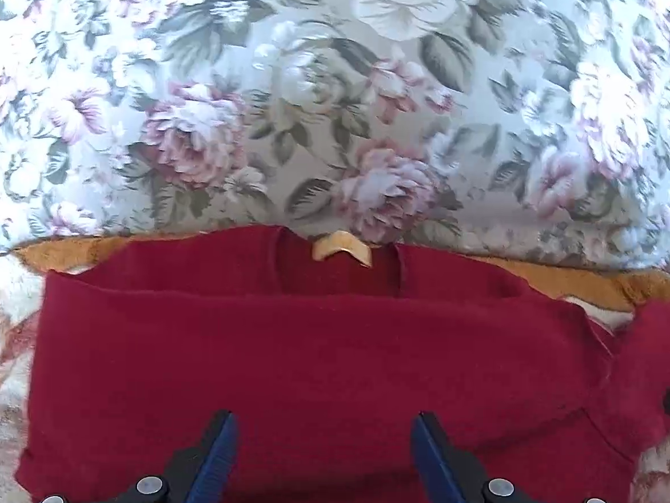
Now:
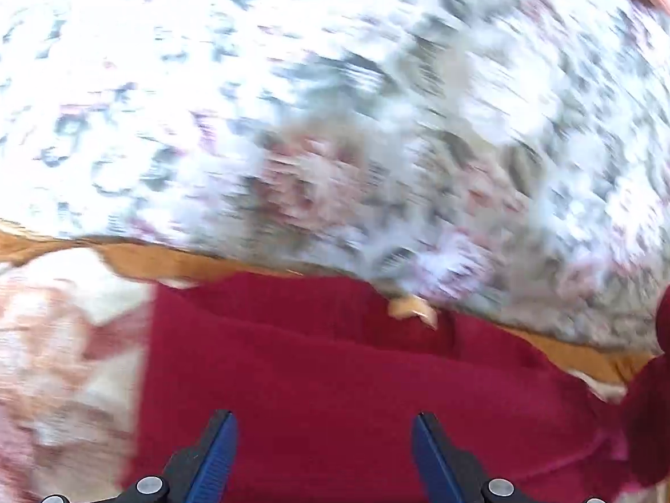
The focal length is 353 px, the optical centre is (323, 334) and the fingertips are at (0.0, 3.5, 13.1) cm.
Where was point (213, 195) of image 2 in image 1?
[106, 172]
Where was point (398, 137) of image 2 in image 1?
[277, 57]
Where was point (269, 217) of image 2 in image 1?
[163, 179]
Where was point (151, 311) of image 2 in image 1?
[43, 300]
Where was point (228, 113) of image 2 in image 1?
[106, 88]
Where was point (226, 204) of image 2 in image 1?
[121, 178]
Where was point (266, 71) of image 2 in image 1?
[134, 37]
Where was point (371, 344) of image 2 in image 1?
[290, 294]
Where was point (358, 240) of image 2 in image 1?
[259, 181]
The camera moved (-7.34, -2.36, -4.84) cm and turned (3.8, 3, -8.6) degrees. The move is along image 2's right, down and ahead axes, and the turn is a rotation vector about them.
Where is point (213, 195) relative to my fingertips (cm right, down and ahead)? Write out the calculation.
Same point in image 1: (106, 172)
Lens distortion: too large to triangulate
Depth: about 27.2 cm
Right of the camera: about -9.3 cm
Down from the camera: about -11.8 cm
From the fingertips = (right, down, depth) - fingertips = (-9.3, -11.8, 27.2) - (0.0, 3.5, 13.1) = (-9.3, -15.3, 14.1) cm
Between the fingers? no
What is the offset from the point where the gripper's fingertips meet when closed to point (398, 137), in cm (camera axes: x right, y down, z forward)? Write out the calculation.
Same point in image 1: (277, 57)
Lens distortion: too large to triangulate
Depth: about 24.8 cm
Right of the camera: about 6.0 cm
Down from the camera: about -15.9 cm
From the fingertips = (right, down, depth) - fingertips = (6.0, -15.9, 24.8) - (0.0, 3.5, 13.1) = (6.0, -19.4, 11.7) cm
Between the fingers? no
